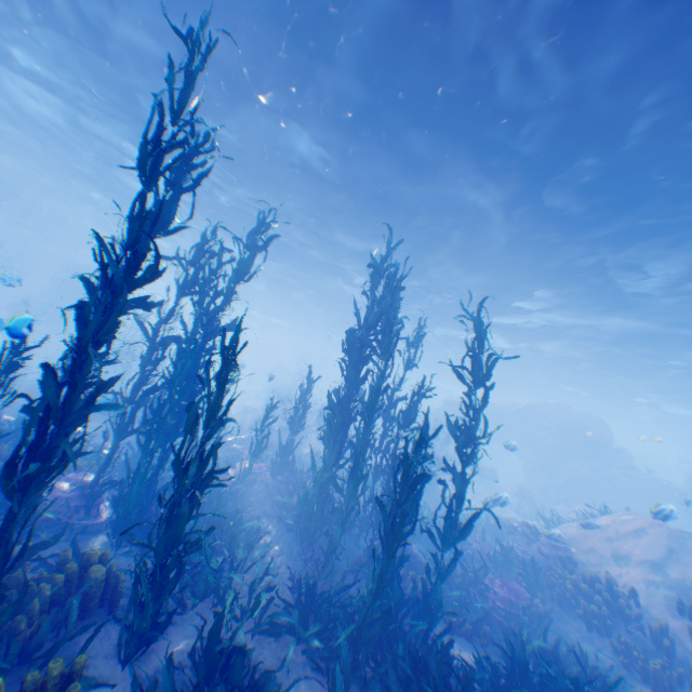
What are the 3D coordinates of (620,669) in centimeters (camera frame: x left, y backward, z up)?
(-607, -766, -717)

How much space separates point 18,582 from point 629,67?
1401cm

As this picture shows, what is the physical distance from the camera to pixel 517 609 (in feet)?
28.7

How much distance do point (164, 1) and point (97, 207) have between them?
20975mm

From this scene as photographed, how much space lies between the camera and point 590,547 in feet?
36.3

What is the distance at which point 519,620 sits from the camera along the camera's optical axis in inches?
345

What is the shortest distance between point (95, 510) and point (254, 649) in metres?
5.47

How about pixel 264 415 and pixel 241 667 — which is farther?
pixel 264 415

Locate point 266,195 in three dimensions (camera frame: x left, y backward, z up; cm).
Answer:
(382, -1664, 725)

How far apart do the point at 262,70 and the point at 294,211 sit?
7.44 m

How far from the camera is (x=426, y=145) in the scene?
35.8 ft

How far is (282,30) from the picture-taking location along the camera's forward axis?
8.71 meters

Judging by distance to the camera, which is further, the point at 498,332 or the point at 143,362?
the point at 498,332

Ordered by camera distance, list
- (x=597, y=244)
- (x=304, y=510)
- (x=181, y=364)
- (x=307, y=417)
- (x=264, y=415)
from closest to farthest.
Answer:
(x=181, y=364) < (x=304, y=510) < (x=264, y=415) < (x=597, y=244) < (x=307, y=417)

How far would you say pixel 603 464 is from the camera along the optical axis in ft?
87.5

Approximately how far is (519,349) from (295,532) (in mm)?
25803

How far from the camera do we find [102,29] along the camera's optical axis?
1024 cm

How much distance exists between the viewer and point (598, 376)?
97.9 ft

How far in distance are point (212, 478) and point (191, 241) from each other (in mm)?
25690

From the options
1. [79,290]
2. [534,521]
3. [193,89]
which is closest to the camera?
[193,89]

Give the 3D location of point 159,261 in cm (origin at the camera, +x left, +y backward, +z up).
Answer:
(247, -458, 112)

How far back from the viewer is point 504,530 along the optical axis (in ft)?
44.3

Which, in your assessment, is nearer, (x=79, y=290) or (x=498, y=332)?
(x=498, y=332)
